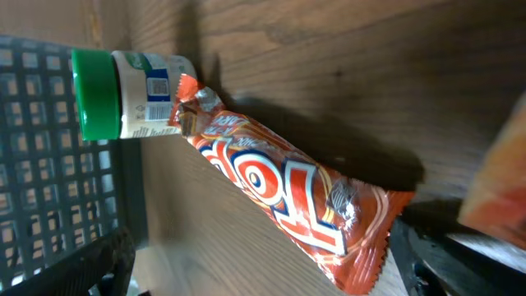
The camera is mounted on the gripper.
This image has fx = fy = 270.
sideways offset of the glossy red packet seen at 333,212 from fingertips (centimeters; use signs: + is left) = -2.5
